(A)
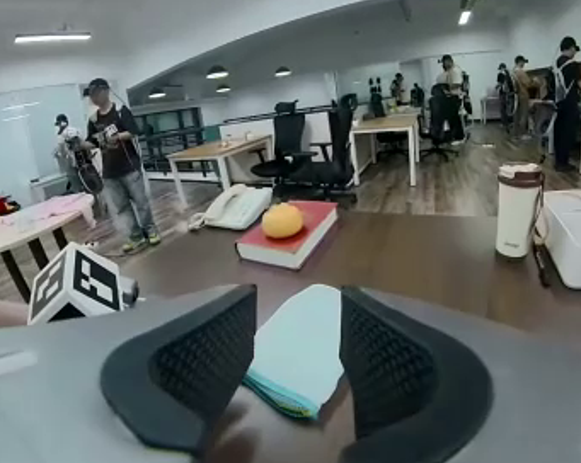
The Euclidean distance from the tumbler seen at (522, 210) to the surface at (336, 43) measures 573 cm.
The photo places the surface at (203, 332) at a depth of 9 cm.
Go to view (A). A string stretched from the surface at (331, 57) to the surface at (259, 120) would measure 306 cm.
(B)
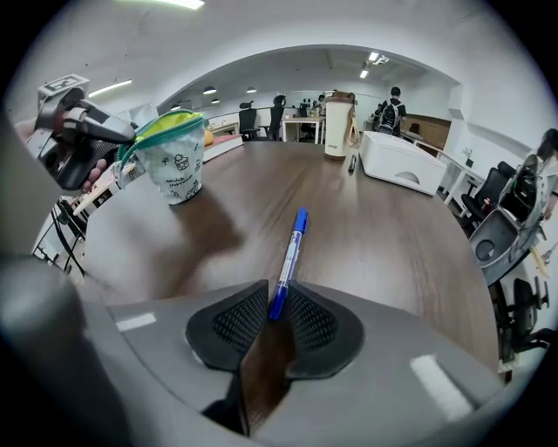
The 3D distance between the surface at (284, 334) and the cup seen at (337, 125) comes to 43 cm.
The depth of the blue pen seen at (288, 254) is 13 cm.
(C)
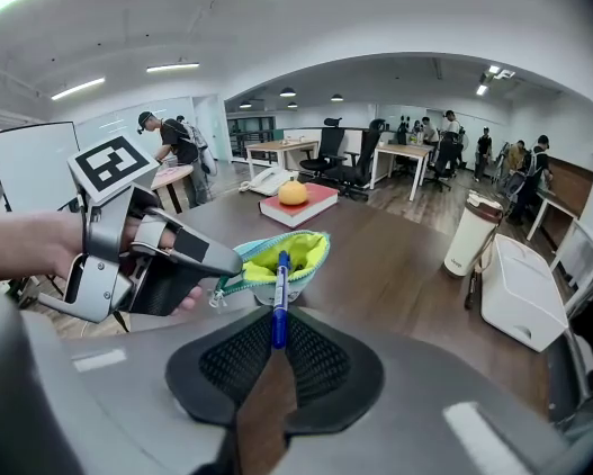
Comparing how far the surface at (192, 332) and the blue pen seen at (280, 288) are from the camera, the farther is the blue pen seen at (280, 288).
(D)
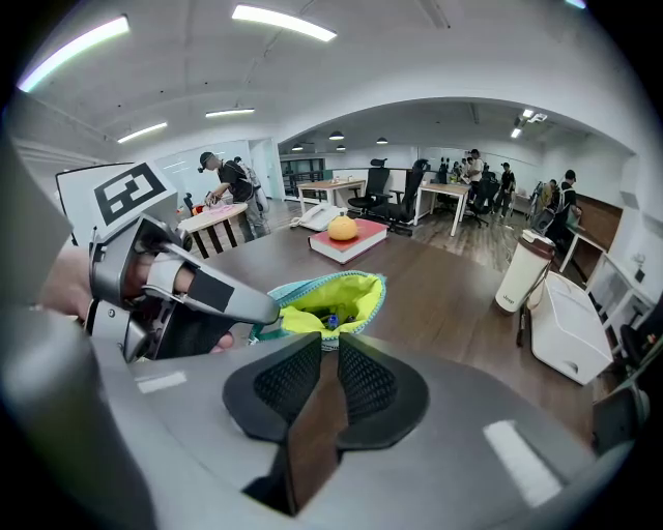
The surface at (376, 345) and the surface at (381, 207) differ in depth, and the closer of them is the surface at (376, 345).
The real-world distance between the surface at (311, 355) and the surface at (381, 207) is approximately 242 cm.
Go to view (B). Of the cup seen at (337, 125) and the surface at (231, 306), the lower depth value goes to the surface at (231, 306).
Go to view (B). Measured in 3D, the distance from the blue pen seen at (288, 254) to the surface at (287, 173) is 22 cm.
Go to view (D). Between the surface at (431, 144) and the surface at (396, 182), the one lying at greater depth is the surface at (431, 144).
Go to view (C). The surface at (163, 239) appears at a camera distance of 12 cm.
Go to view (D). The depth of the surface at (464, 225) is 259 cm.
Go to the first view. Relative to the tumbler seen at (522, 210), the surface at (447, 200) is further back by 193 cm.
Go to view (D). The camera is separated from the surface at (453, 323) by 26 cm.
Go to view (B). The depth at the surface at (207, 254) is 14 cm.
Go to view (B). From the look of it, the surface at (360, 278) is 11 cm from the camera.
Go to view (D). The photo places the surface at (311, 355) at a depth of 9 cm.
